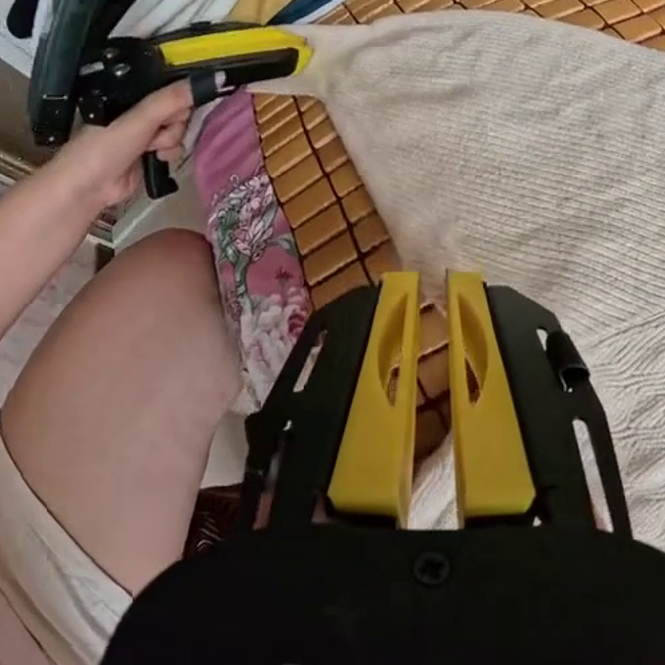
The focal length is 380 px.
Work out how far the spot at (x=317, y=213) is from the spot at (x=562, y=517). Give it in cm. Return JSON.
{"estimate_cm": 18.2}

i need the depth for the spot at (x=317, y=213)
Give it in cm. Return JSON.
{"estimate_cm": 19.9}

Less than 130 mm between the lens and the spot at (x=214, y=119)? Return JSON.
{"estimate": false}

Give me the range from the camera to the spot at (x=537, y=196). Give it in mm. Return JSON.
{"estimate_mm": 151}

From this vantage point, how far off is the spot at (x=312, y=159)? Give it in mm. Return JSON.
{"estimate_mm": 207}

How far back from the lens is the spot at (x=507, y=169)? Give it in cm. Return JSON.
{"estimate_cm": 15.6}

